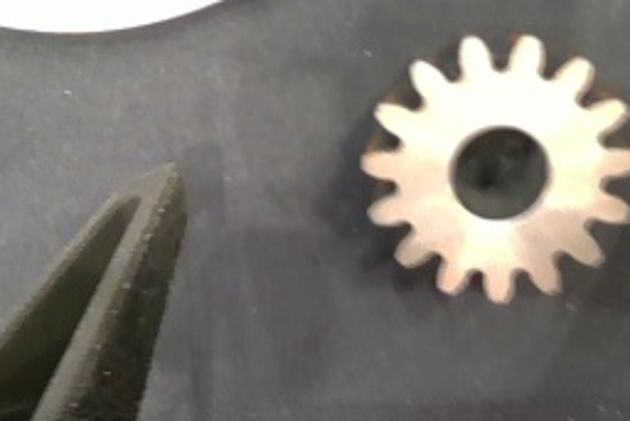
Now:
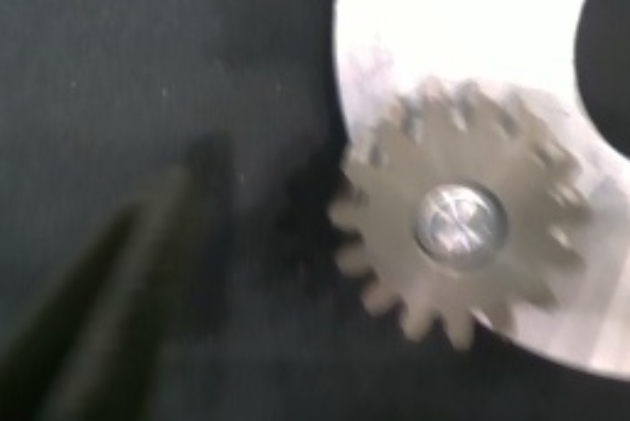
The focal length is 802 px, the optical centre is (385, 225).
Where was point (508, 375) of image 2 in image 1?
[11, 69]
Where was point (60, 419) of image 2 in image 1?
on the gripper
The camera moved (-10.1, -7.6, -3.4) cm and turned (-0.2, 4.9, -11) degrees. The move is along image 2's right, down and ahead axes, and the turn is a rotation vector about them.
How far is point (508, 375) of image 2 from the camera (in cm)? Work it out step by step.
Same point in image 1: (11, 69)
Lens distortion: small
Without the rotation = (11, 69) rotated by (0.2, -4.9, 11) degrees = (-37, -19)
Shift in x = -37 − 508 = -545 px
Pixels from centre = -37 − 385 = -422 px
Depth = (focal length × move right − pixels from centre × move ahead) / shift = (802 × (-10.1) − (-422) × (-3.4)) / (-545) = (-8100.2 − 1434.8) / (-545) = -9535 / (-545) = 17.5 cm
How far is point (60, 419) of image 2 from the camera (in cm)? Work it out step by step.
Same point in image 1: it moves with the camera, so can't triangulate
Depth by eye ≈ 8.1 cm
